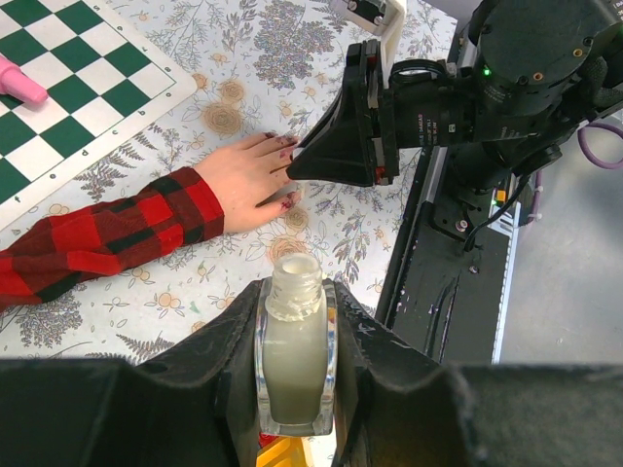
How far off is point (360, 22) from whoever took this picture (m)?
Answer:
About 0.27 m.
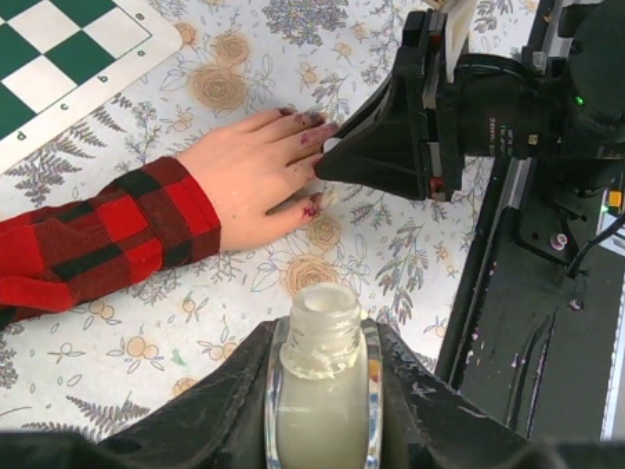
How far off is point (299, 404) from whoever took this picture (m)?
Answer:
About 0.10 m.
